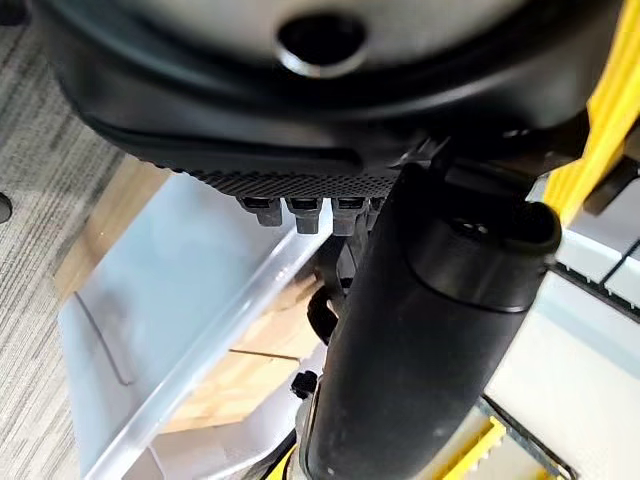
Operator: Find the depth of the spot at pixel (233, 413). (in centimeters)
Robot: 63 cm
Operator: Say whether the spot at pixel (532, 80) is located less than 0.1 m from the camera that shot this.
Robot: Yes
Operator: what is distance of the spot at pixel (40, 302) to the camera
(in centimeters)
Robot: 69 cm
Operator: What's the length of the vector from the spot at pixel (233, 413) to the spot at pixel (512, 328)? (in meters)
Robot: 0.69 m
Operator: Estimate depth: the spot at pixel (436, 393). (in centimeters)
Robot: 8 cm
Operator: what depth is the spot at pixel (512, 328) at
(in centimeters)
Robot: 7 cm
